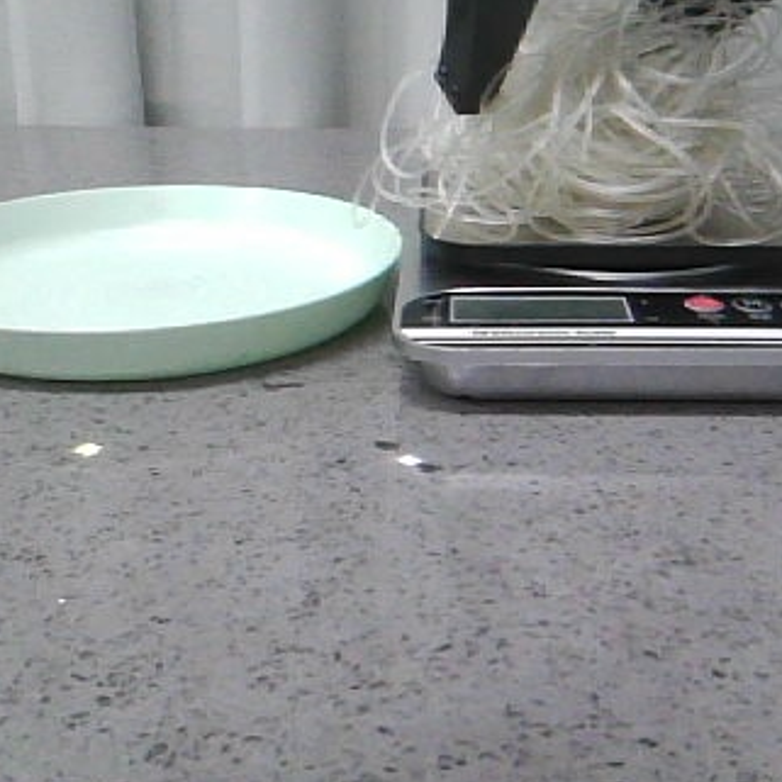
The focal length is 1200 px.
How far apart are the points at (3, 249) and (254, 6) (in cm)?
32.7
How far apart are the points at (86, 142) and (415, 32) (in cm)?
22.2
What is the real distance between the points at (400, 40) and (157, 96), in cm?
17.2
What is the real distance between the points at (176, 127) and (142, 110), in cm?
2.6
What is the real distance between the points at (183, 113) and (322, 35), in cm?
11.5
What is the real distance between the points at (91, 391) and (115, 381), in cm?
0.8
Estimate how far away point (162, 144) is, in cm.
82.6
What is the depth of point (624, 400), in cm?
34.5
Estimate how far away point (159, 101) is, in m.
0.816
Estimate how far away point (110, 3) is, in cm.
74.7
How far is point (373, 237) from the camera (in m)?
0.468
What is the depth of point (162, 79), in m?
0.813
